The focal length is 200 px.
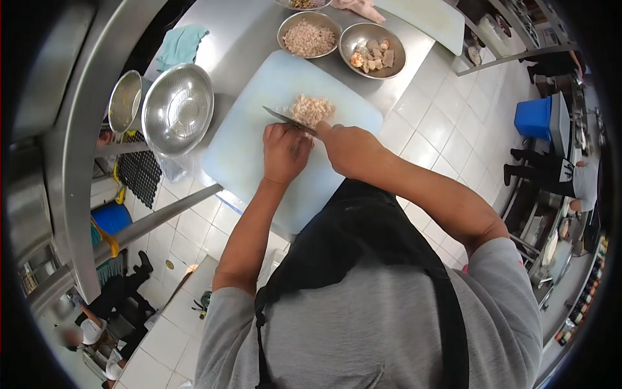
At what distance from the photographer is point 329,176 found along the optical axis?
48.8cm

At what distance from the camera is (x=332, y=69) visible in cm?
46.0

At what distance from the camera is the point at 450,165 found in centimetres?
132.7

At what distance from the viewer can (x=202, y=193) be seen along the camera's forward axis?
16.93 inches

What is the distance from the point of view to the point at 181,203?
344 millimetres

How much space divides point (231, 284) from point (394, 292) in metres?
0.274

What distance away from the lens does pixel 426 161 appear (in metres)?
1.307

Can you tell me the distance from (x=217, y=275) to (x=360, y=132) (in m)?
0.369

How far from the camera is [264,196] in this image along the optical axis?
41.4cm

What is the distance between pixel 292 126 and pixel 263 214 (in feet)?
0.672

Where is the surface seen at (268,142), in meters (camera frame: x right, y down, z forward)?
(-0.089, -0.104, 0.416)

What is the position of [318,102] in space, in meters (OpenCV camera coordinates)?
(0.022, -0.209, 0.442)

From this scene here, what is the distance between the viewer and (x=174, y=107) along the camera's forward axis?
0.440 m

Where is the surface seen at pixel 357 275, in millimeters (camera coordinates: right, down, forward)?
(56, 99, 214)

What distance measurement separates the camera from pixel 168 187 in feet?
4.411
